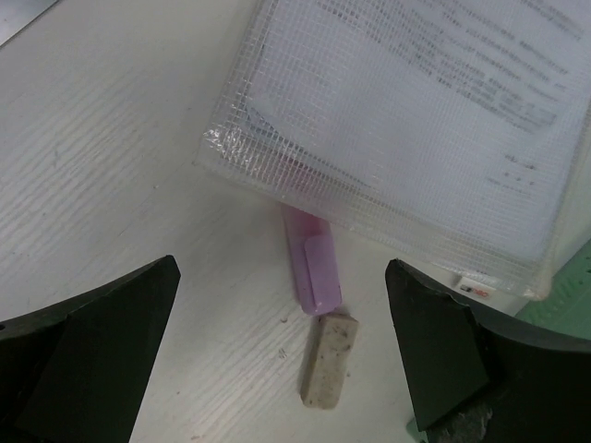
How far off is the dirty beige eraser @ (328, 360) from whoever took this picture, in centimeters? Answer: 20.3 centimeters
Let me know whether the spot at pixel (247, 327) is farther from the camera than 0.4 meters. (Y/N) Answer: N
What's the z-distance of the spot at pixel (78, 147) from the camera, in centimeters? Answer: 17.1 centimeters
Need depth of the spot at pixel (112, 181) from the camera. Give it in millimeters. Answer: 176 millimeters
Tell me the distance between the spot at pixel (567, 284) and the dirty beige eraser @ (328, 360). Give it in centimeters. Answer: 17.4 centimeters
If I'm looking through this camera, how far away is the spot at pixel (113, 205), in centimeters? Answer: 17.7 centimeters
